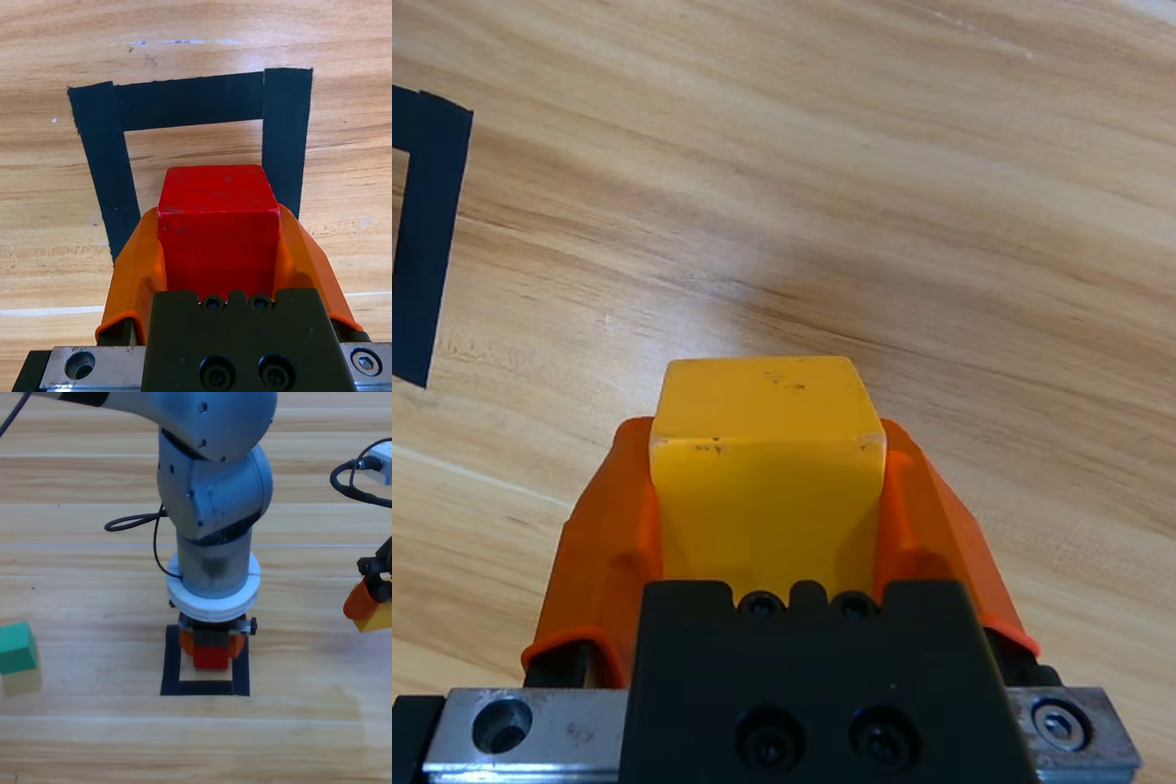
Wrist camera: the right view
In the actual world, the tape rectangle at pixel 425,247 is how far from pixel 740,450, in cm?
17.0cm
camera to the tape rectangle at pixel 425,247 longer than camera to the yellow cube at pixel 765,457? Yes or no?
yes
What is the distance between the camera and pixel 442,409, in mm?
236mm
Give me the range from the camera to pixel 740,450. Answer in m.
0.118m
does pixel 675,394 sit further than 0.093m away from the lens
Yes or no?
yes
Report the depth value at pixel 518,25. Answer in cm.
20.1cm
